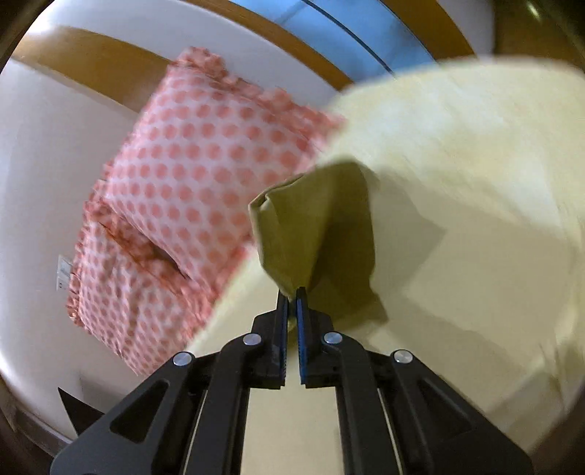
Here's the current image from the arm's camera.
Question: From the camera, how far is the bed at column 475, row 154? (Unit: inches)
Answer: 4.4

